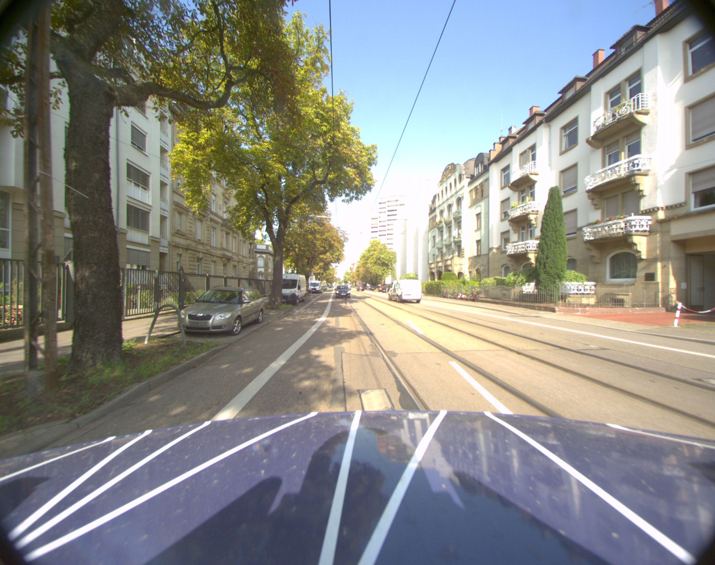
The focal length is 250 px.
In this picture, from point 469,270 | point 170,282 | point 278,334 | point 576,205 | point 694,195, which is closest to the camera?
point 278,334

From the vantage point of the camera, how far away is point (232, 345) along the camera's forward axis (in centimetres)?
729

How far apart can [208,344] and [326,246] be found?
25.5m

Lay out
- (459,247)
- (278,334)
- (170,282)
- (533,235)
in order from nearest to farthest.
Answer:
(278,334)
(170,282)
(533,235)
(459,247)

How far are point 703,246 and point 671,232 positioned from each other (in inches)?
54.6

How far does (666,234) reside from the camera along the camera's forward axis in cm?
1365

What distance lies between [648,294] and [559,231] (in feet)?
19.6

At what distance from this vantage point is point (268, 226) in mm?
14880

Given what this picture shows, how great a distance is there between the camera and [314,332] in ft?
28.9

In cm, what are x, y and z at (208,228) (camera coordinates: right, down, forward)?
(-1618, -612, 2702)

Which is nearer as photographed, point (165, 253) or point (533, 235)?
point (165, 253)

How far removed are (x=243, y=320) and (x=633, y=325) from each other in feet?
49.8

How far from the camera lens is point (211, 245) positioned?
90.4 ft

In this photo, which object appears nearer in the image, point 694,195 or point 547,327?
point 547,327

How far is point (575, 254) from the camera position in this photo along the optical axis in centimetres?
1923

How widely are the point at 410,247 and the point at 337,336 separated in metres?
58.6

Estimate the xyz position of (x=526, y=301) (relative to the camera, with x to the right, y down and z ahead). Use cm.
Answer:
(1068, 103, 1598)

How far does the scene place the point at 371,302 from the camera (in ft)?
73.7

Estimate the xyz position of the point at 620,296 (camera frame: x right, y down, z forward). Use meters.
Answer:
(16.26, 0.70, 15.62)

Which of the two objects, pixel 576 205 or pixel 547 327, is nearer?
pixel 547 327

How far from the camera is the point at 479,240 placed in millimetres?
32572

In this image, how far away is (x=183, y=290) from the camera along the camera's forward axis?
43.3ft

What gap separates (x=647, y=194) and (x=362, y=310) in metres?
17.7
